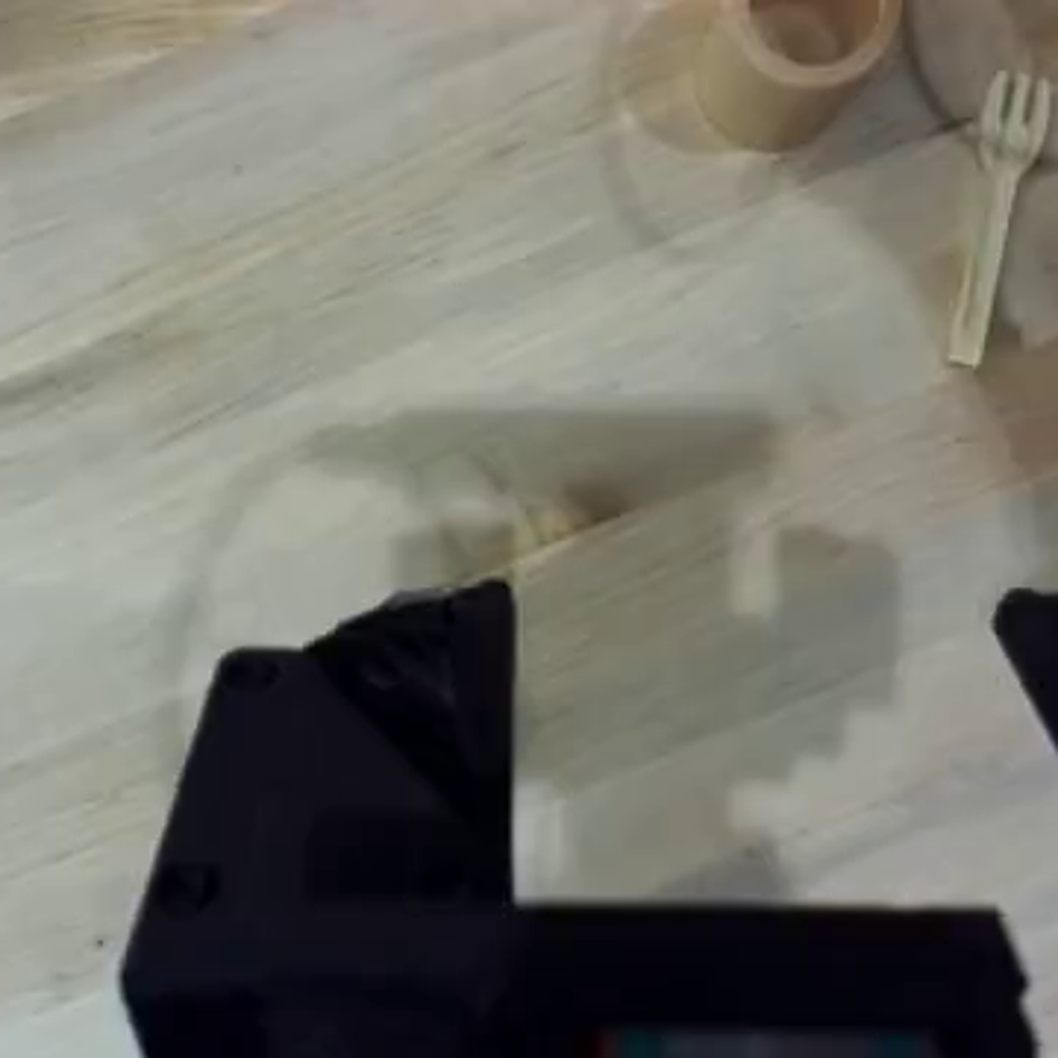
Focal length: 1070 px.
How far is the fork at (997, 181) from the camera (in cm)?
40.8
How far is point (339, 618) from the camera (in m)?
0.405
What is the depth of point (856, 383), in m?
0.408
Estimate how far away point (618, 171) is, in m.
0.407
